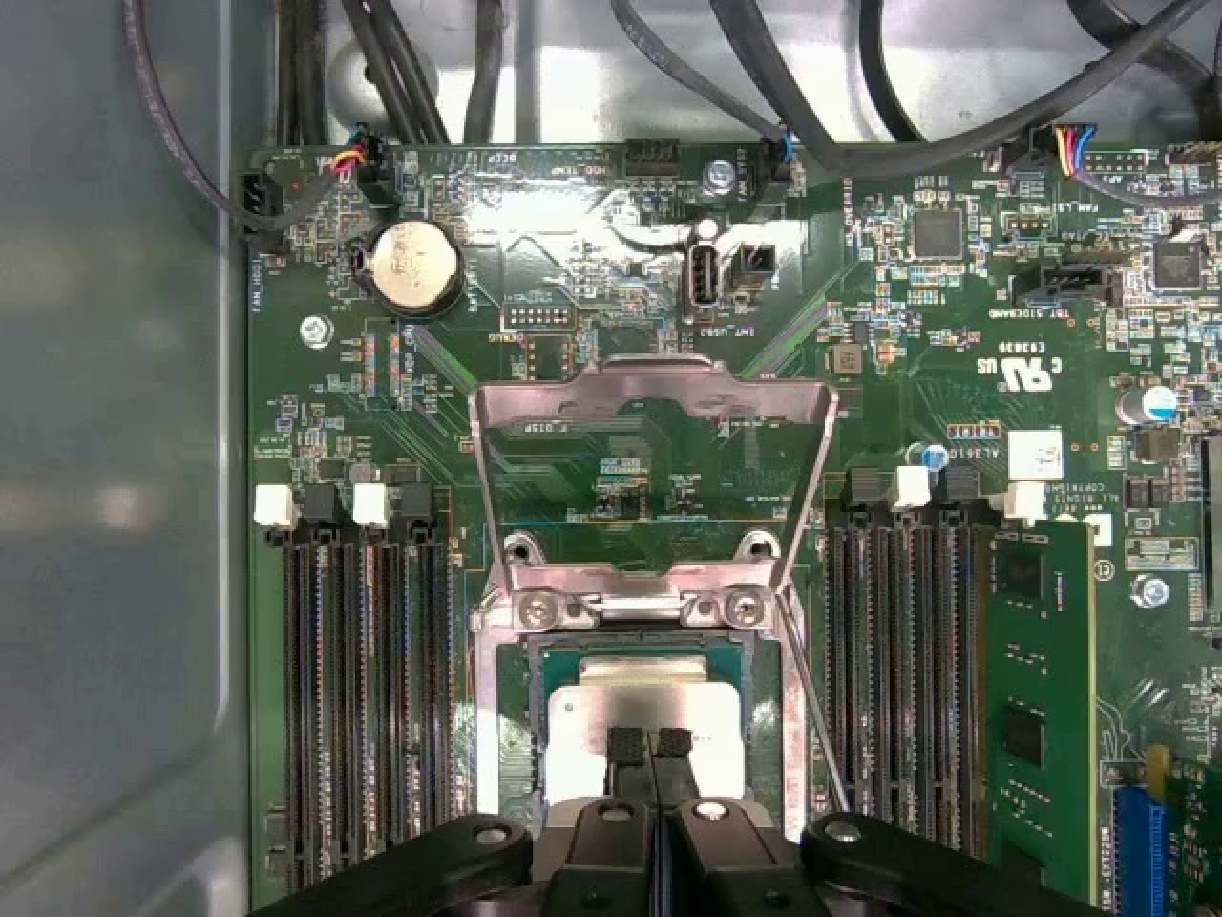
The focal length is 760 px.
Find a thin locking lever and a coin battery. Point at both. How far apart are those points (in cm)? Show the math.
Thin locking lever: pixel (814, 705), depth ≈ 17.4 cm
Coin battery: pixel (415, 264), depth ≈ 17.1 cm
Difference in the image plane ≈ 13.6 cm
Depth difference = 17.4 - 17.1 = 0.3 cm
Distance = sqrt(difference in the image plane^2 + depth difference^2) = sqrt(13.6^2 + 0.3^2) = 13.6 cm
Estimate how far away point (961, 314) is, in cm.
17.9
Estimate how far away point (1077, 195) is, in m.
0.180
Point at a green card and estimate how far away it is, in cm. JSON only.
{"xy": [1043, 705], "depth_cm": 15.3}
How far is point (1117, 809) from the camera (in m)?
0.176
